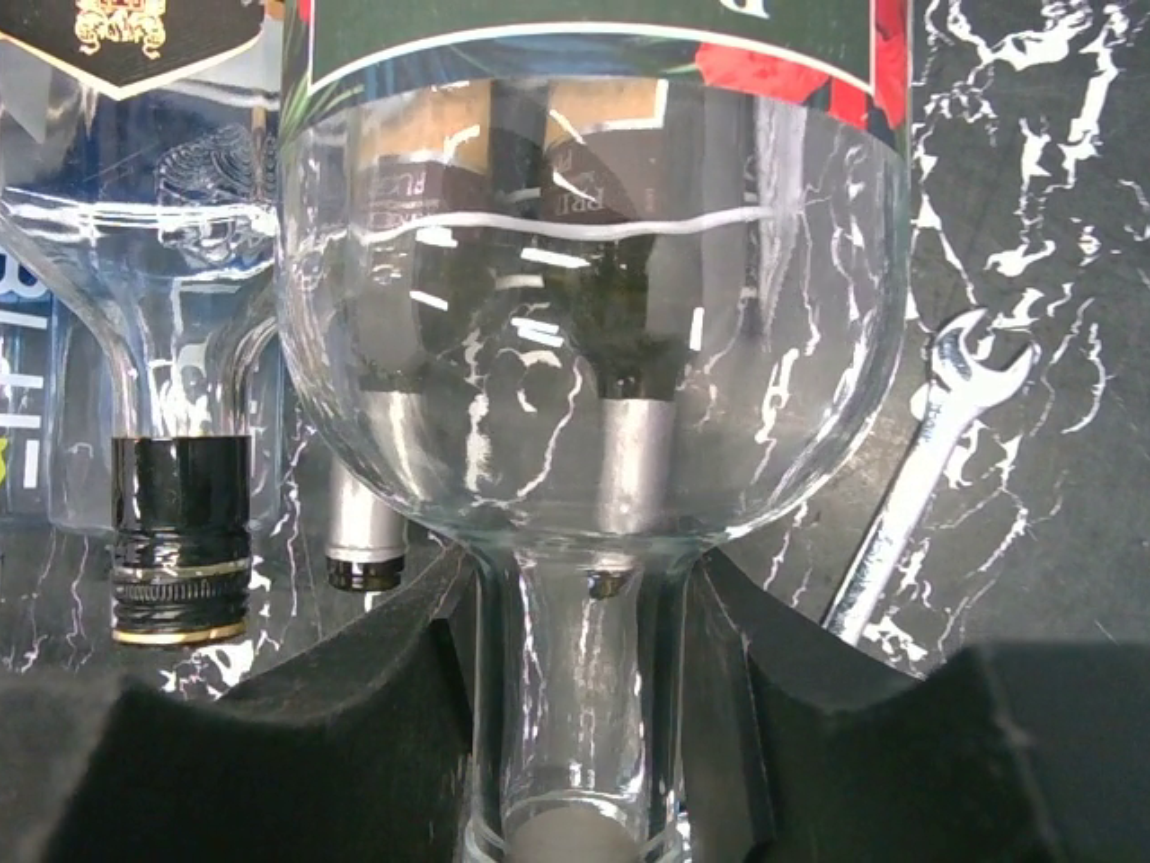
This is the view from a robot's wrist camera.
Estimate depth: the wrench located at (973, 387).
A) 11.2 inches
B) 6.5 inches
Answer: A)
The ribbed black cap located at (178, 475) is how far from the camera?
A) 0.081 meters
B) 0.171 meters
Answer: B)
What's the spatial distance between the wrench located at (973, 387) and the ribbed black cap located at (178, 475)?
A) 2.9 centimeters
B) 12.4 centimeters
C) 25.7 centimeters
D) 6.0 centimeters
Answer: C)
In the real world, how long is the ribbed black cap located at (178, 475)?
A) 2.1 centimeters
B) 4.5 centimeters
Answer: B)
